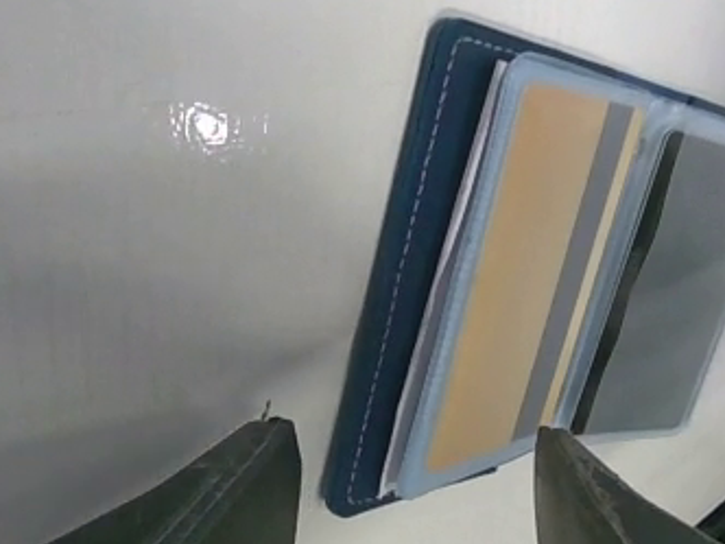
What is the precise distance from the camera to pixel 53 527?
136 mm

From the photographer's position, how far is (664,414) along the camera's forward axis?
28.8 cm

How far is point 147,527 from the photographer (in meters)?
0.093

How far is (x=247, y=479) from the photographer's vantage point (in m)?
0.114

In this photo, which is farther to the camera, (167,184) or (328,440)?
(328,440)

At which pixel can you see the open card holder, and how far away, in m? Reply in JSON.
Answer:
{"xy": [411, 247], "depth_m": 0.170}

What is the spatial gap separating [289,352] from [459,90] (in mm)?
59

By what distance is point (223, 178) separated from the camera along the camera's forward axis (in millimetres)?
136

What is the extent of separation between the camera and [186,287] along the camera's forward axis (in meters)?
0.138

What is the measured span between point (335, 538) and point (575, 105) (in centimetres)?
11.0

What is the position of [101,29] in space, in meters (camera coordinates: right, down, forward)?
(-0.034, -0.031, 0.115)

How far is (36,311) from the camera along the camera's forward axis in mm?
122

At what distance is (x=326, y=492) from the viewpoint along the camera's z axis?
183mm

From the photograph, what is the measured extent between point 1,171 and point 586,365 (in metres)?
0.165

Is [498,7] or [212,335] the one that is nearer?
[212,335]

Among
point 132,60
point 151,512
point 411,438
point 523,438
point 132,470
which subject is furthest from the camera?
point 523,438

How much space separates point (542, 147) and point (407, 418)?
0.215 ft

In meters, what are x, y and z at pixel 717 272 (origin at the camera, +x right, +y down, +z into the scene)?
(0.117, 0.000, 0.270)
